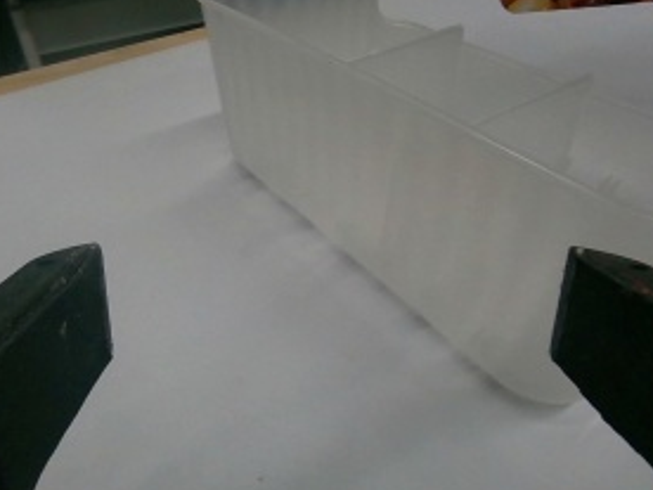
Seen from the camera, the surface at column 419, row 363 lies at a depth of 0.199 m.
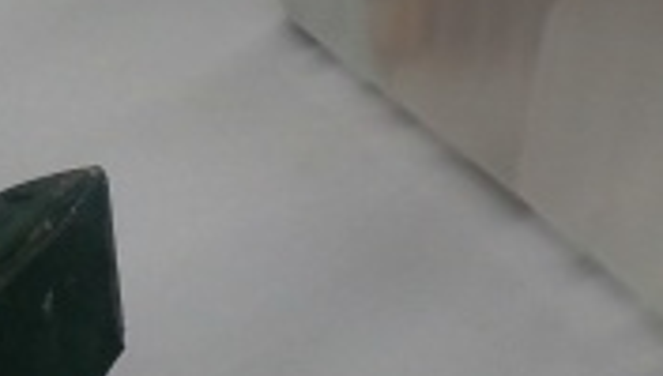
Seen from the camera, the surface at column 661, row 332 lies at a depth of 0.191 m.
